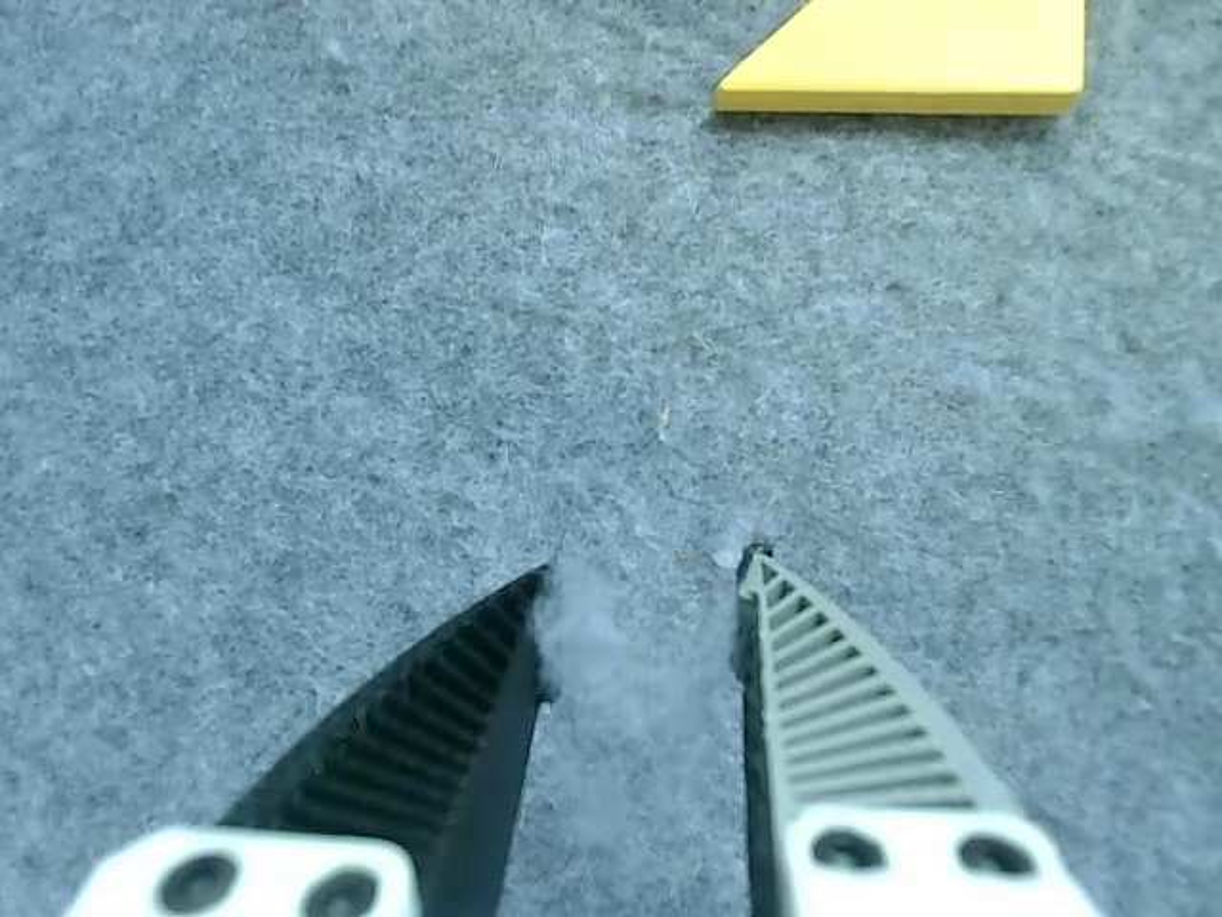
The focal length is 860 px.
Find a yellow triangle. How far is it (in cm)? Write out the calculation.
Location: (917, 58)
Opposite edges: (743, 58), (1085, 58)
Apparent size = 1085 - 743 = 342 px
True size: about 6.3 cm
Depth = focal length * true size / apparent size = 860 * 6.3 / 342 = 15.8 cm
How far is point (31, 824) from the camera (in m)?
0.174
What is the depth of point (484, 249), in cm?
17.8
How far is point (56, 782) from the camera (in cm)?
17.5
